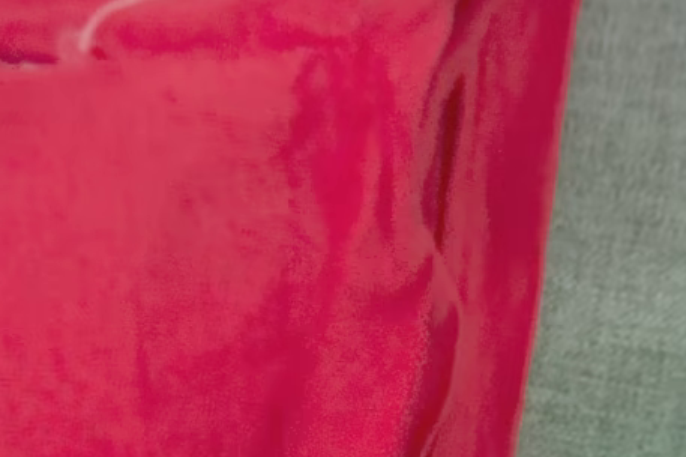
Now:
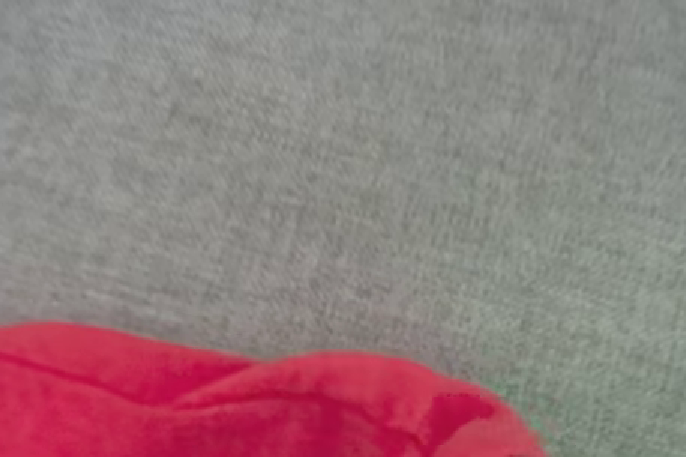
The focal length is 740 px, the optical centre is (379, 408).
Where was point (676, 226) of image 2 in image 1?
out of view
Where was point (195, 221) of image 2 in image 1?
out of view
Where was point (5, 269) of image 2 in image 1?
out of view
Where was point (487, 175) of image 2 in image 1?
out of view
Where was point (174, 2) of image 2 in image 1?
out of view
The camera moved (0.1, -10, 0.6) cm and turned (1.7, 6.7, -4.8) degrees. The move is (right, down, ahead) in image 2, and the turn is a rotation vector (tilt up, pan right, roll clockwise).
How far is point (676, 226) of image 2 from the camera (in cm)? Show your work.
In image 1: out of view, so can't triangulate
Depth by eye ≈ 12.5 cm
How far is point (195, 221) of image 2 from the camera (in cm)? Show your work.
In image 1: out of view, so can't triangulate
Depth by eye ≈ 11.8 cm
